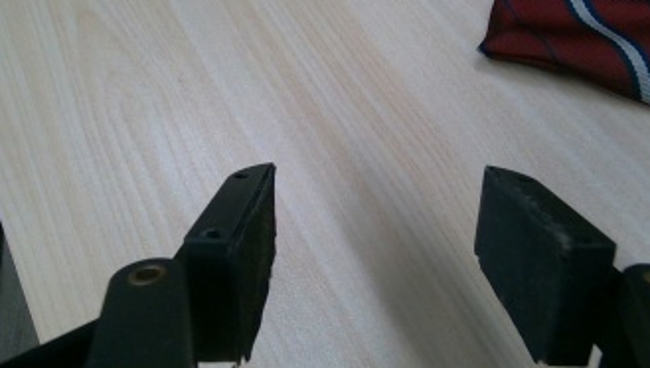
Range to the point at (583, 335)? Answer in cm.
7.1 cm
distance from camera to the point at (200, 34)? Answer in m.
0.172 m
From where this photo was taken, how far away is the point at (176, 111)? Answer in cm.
16.8 cm
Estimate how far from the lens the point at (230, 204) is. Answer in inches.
3.2 in
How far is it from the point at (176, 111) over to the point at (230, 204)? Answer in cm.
10.1 cm
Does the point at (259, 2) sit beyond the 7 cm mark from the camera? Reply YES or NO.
YES
